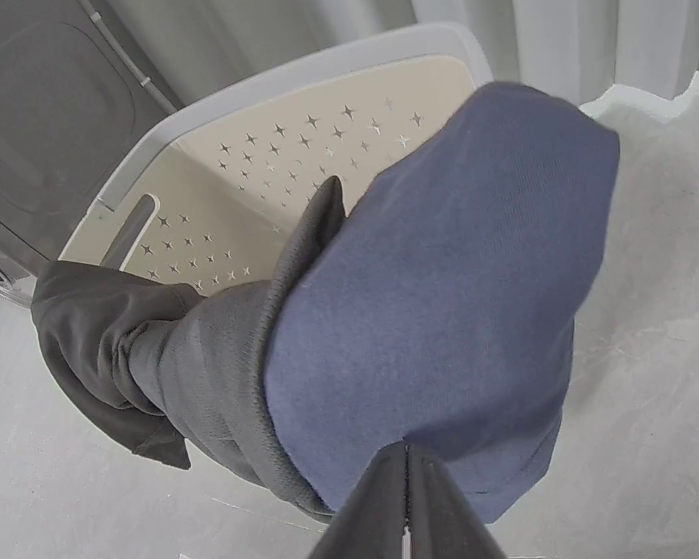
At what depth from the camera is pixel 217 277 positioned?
0.45 meters

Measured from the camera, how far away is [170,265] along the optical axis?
1.281ft

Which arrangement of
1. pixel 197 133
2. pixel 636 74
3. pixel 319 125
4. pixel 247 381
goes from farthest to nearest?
pixel 636 74, pixel 197 133, pixel 319 125, pixel 247 381

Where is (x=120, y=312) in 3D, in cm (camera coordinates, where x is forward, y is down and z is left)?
(21.4, 2.3, 15.6)

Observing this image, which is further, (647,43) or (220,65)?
(220,65)

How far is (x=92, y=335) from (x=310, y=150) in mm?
262

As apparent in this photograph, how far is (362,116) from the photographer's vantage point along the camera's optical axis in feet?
0.98

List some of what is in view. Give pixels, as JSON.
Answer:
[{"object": "blue garment", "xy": [437, 289]}]

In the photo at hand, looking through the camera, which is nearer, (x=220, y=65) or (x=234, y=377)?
(x=234, y=377)

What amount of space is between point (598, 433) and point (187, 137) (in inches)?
22.88

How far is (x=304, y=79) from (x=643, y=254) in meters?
0.49

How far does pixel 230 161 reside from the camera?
1.277 feet

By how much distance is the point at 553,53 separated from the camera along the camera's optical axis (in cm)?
49.2

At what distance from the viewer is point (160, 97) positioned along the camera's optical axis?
1.925ft

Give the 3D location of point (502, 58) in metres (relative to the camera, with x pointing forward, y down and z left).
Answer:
(0.539, -0.425, -0.282)

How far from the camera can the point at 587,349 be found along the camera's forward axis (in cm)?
36.1

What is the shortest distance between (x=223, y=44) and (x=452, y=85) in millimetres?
611

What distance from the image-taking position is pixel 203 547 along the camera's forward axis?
437mm
